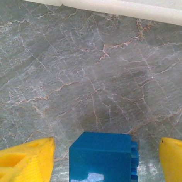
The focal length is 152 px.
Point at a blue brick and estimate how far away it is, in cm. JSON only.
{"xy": [101, 157], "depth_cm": 9.1}
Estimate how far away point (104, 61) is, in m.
0.12
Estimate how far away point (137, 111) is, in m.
0.12
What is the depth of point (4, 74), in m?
0.13
